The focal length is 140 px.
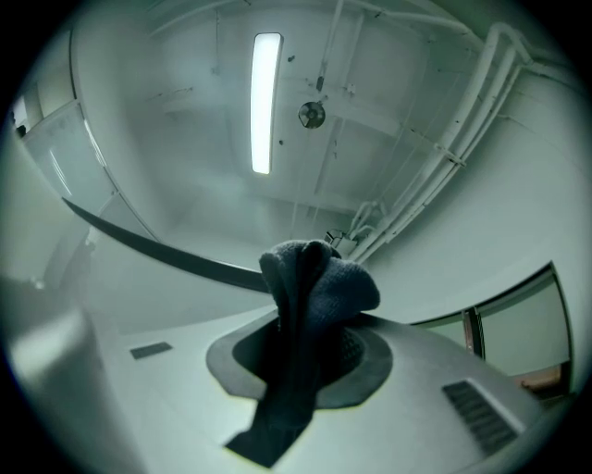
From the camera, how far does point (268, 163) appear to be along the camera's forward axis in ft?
3.888

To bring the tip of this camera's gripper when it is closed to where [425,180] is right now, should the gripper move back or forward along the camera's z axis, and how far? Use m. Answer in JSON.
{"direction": "forward", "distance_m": 0.843}

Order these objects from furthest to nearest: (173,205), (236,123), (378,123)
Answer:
(173,205) > (236,123) > (378,123)

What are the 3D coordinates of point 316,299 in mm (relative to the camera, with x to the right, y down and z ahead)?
(9, 35, 74)

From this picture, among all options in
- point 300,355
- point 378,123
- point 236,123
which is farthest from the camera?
point 236,123

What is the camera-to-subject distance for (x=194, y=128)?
5.011 feet

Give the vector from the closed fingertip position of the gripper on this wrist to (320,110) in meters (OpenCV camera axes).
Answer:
(0.139, -0.925, 0.658)

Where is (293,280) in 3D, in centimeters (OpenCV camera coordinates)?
(-0.4, 2.5, 7.7)

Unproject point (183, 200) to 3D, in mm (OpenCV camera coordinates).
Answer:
(-2360, -732, 2267)

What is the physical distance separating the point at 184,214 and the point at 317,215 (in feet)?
8.758

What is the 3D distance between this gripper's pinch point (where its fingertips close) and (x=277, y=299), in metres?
0.032

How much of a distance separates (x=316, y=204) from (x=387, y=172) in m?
1.290

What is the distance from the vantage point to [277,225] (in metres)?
2.469

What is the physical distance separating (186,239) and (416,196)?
3.388m

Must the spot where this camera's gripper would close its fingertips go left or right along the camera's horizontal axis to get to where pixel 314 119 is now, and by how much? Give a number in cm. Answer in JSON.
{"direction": "right", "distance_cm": 10.2}

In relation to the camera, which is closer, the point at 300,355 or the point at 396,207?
the point at 300,355

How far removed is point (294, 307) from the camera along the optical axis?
7.7 cm

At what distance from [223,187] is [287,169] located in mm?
1378

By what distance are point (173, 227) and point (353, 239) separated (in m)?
3.314

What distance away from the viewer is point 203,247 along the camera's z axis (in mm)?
2084

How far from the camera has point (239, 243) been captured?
2220 mm

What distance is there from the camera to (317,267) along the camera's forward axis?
0.083 m

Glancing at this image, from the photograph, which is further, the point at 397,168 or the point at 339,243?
the point at 339,243

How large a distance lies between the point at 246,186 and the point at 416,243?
2.800 metres

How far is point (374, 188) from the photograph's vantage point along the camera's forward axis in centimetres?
191.6

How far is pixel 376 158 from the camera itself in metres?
1.661

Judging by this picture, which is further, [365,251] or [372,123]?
[365,251]
